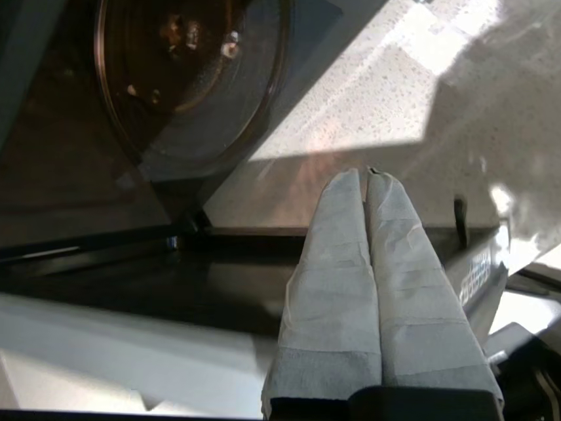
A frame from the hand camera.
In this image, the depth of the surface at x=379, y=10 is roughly 0.362 meters.
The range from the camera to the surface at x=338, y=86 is 0.399 meters.
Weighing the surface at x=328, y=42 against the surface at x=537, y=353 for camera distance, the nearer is the surface at x=328, y=42.
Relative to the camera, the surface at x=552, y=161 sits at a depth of 0.302 meters.
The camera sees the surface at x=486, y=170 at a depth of 0.332 meters.
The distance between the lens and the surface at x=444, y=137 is 0.348 meters.
